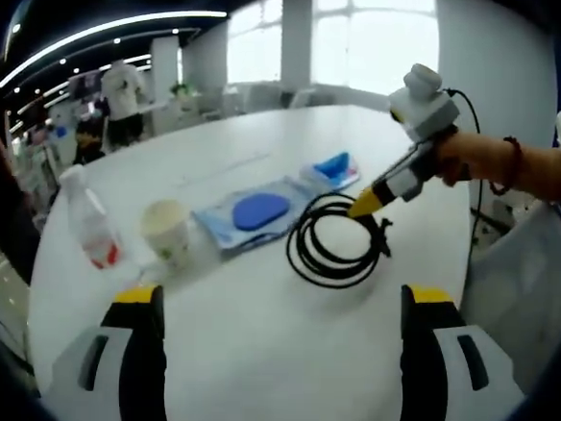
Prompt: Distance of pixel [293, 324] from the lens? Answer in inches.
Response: 7.8

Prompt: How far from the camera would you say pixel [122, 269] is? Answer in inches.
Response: 9.2

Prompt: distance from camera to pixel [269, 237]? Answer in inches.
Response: 11.8

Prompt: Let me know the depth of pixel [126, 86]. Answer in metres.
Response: 1.511

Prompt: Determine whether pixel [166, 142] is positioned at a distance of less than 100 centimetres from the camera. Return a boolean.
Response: true

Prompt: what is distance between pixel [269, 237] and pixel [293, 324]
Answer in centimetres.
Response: 13.5

